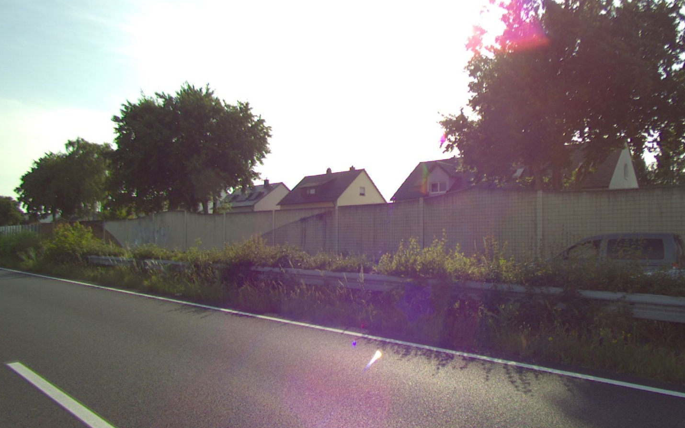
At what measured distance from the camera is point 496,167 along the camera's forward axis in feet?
72.5

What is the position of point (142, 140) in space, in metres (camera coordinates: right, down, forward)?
(-18.41, -6.58, 45.96)

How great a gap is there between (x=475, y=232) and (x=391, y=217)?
5.03 metres

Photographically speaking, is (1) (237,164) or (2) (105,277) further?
(1) (237,164)

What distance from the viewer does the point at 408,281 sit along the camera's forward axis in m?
7.60

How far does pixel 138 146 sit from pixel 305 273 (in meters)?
40.4

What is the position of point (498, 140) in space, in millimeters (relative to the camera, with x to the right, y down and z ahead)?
(7243, -3320, 21764)

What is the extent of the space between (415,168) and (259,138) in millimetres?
17523

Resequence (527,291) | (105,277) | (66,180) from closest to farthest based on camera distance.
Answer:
(527,291) → (105,277) → (66,180)

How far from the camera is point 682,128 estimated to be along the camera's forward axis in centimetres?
1878

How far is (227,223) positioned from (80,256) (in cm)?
1608

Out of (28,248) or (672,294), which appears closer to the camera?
(672,294)

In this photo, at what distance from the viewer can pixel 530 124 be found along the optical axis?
863 inches

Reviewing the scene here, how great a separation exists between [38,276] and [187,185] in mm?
25998

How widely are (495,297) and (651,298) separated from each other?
2.04 metres

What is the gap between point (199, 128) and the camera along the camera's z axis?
4601 cm

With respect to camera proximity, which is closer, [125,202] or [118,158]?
[118,158]

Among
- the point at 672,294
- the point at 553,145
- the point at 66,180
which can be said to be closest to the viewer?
the point at 672,294

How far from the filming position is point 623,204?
16.5 meters

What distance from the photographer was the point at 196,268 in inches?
526

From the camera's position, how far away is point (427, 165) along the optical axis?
5368cm

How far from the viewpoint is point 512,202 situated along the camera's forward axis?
1963 centimetres

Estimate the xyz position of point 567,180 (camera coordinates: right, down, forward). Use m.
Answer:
(11.23, -1.65, 23.02)
